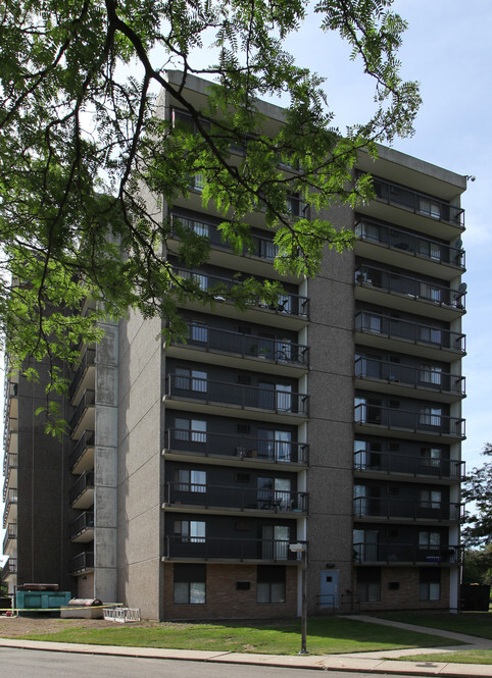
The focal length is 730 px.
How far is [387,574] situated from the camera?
1413 inches

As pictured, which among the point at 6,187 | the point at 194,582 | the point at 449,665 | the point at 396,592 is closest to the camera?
the point at 6,187

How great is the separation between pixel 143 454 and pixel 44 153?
25.1 metres

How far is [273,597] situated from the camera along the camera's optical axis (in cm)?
3227

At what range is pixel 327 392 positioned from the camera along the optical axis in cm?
3447

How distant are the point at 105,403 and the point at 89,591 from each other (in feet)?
37.4

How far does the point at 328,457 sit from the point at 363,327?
6743mm

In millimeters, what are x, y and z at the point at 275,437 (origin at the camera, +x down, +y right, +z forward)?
(4521, 1324, 33740)

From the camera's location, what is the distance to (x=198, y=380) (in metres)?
31.4

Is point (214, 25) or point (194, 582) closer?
point (214, 25)

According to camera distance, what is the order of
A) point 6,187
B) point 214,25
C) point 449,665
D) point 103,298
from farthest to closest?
point 449,665 → point 103,298 → point 6,187 → point 214,25

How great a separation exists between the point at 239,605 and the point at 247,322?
12.3 metres

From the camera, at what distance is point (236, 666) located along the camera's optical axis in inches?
689

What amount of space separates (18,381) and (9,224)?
44.1 meters

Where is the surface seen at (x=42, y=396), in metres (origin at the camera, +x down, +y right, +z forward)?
(3.93, -14.04, 50.18)

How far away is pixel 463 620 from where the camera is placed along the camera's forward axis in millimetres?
32556

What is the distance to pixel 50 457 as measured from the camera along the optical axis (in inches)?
1929

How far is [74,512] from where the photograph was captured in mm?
48758

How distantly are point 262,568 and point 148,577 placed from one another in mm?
5016

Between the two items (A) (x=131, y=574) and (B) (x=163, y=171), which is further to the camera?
(A) (x=131, y=574)

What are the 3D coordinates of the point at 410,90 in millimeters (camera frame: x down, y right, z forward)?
(-2513, 1662, 7317)

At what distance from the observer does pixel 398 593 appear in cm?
3621

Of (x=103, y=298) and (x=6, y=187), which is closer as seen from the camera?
(x=6, y=187)
